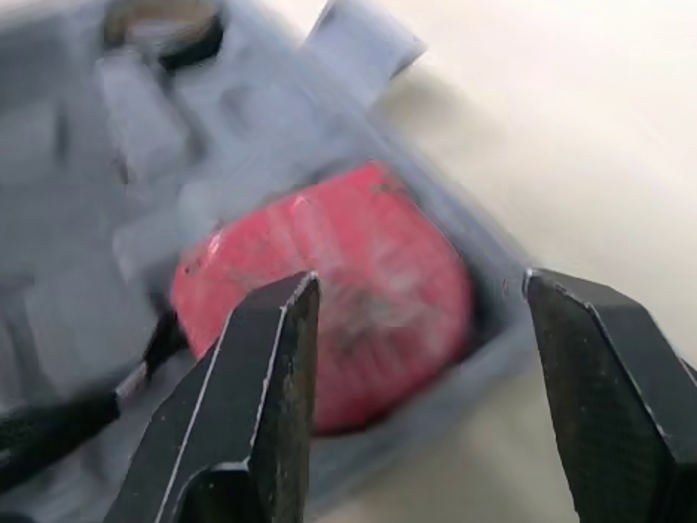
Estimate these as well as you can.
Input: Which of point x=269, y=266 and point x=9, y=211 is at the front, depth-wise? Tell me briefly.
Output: Point x=269, y=266 is closer.
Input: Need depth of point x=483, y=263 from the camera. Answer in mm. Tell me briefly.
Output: That's 136 mm.
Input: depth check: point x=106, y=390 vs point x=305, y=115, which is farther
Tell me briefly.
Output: I think point x=305, y=115.
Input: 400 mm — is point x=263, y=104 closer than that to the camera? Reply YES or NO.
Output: YES
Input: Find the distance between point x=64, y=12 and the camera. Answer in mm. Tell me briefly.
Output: The depth is 202 mm.
